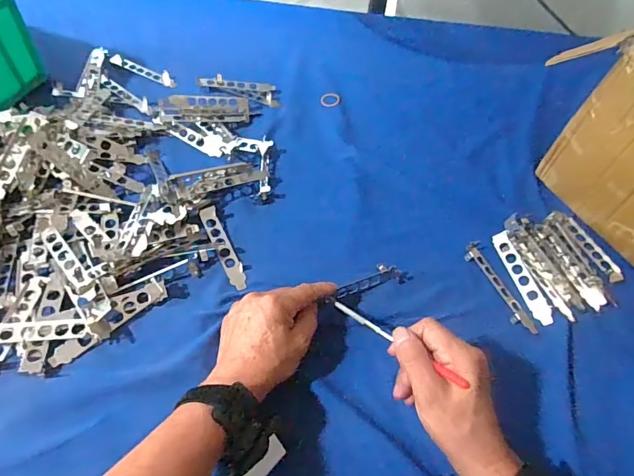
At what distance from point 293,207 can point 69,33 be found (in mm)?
549

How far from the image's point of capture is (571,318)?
1.577 feet

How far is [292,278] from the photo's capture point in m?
0.492

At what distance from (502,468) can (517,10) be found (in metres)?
1.032

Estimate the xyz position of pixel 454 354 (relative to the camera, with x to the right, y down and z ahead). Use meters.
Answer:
(0.113, 0.095, 0.351)

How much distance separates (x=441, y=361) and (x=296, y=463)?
0.527 feet

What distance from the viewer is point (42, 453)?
37.8cm

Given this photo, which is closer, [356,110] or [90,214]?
[90,214]

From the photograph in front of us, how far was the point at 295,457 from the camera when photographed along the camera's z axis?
0.388 m

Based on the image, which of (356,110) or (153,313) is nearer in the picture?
(153,313)

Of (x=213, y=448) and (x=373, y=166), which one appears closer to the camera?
(x=213, y=448)

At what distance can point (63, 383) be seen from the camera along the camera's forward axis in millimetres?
409

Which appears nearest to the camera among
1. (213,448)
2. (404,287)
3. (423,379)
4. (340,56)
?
(213,448)

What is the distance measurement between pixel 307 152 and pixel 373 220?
0.505ft

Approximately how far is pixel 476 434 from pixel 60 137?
0.559 meters

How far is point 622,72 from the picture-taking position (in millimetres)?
461

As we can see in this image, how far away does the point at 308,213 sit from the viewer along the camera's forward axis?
1.795ft

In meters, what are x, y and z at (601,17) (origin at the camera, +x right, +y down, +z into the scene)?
(0.685, -0.531, 1.030)

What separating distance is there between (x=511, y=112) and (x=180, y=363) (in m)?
0.601

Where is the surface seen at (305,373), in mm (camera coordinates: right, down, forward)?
(-11, 132, 418)

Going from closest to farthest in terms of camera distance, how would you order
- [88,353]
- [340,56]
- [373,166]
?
[88,353]
[373,166]
[340,56]

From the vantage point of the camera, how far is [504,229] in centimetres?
55.0

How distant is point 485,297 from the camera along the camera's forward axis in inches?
19.37
